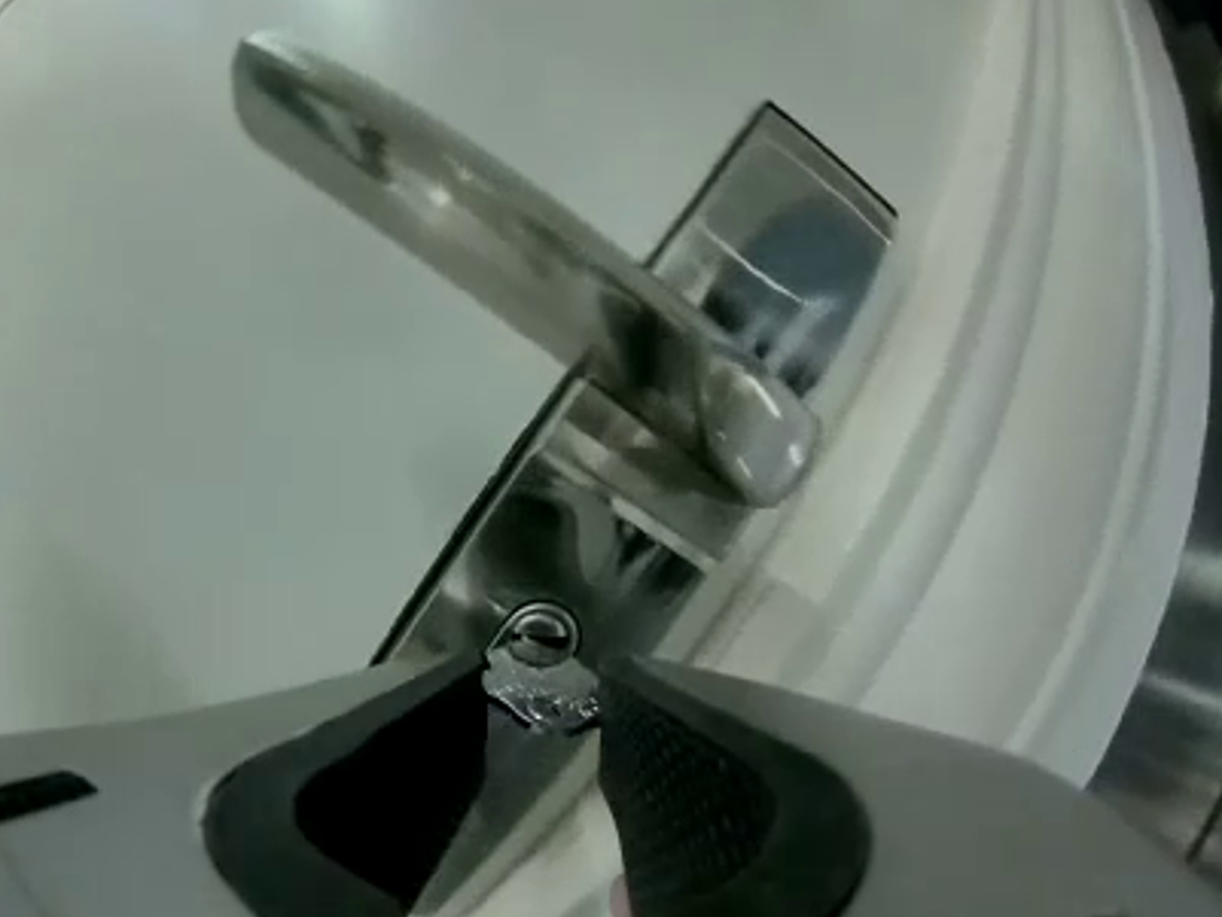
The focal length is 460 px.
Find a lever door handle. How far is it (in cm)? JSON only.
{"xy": [437, 193], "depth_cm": 6.7}
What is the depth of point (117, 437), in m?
0.126
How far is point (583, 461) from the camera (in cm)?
12.4
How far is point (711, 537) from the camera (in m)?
0.125
